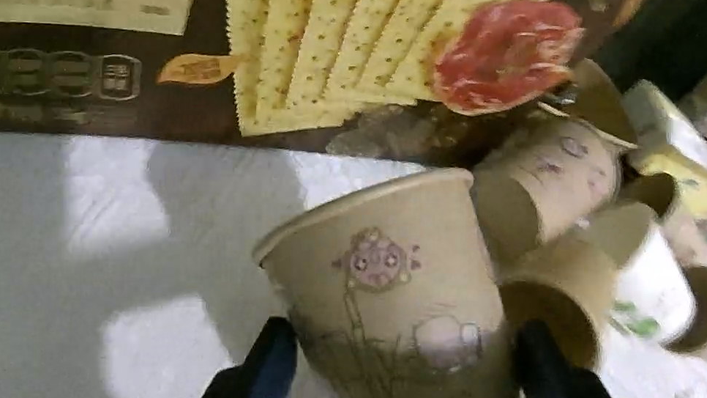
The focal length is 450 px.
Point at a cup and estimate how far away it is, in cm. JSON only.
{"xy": [381, 278], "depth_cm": 10.0}
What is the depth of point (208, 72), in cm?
16.4
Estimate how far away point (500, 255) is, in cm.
25.4
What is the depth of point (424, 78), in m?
0.206
